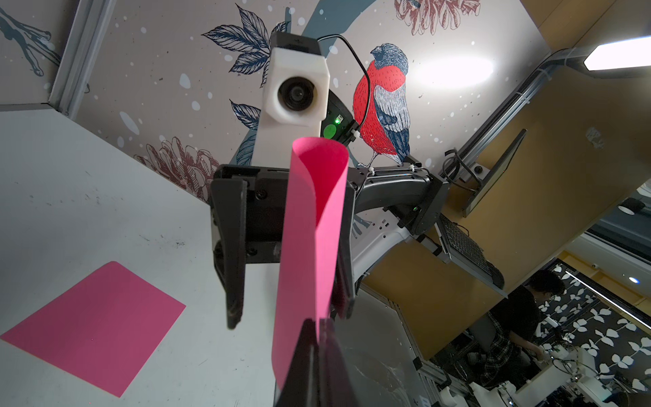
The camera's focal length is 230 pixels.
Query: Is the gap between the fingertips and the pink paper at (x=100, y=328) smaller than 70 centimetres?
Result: Yes
